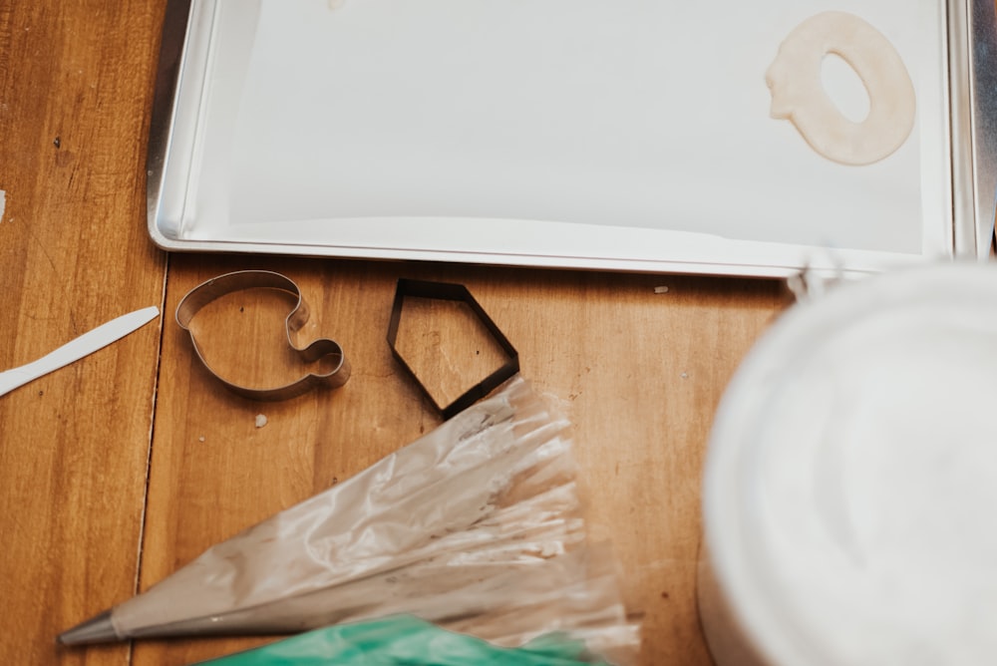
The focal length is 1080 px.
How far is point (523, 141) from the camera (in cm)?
57.0
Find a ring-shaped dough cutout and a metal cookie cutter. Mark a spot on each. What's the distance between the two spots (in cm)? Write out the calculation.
Ring-shaped dough cutout: at (817, 102), depth ≈ 57.6 cm
Metal cookie cutter: at (290, 324), depth ≈ 53.6 cm
Gap across the image ≈ 29.7 cm
Depth gap = 57.6 − 53.6 = 4.0 cm
Distance = √(gap across the image² + depth gap²) = √(29.7² + 4.0²) = 30.0 cm
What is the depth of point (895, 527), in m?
0.396
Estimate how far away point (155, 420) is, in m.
0.534
